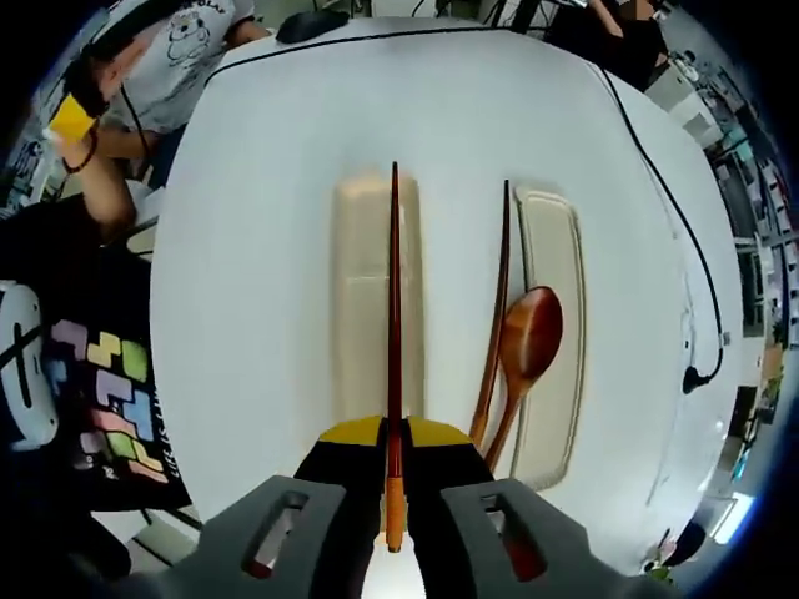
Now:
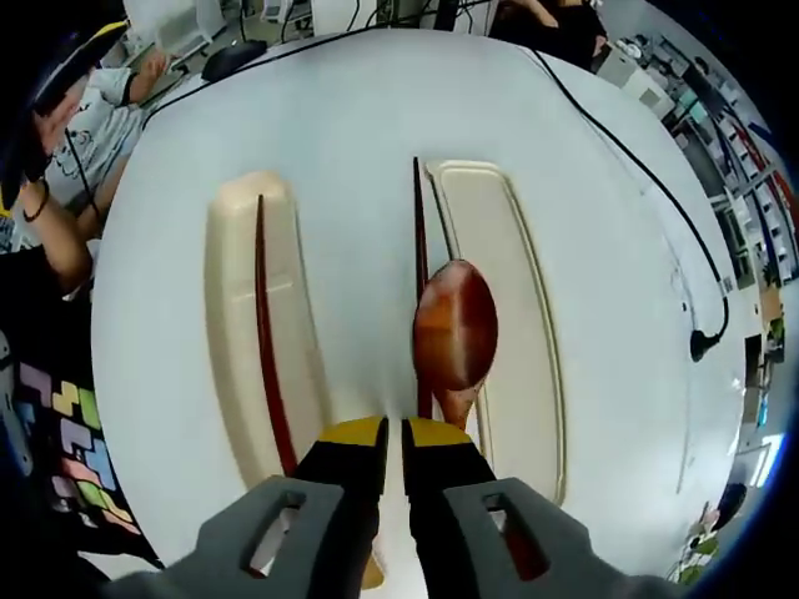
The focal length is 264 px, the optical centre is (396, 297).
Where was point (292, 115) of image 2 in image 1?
[390, 107]
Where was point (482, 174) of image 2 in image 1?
[556, 206]
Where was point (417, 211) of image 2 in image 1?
[504, 231]
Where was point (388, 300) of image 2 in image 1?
[477, 305]
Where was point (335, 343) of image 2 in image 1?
[432, 335]
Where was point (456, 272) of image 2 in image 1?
[538, 295]
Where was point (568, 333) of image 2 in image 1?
[595, 349]
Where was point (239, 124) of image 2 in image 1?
[330, 103]
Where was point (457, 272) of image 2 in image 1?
[538, 295]
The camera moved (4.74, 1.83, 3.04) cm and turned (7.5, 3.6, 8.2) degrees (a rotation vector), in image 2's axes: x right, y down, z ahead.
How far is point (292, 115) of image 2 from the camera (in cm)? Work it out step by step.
Same point in image 1: (390, 107)
Lens distortion: too large to triangulate
Depth by eye ≈ 16.6 cm
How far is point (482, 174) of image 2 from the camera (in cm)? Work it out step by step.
Same point in image 1: (556, 206)
Lens distortion: too large to triangulate
Depth by eye ≈ 15.9 cm
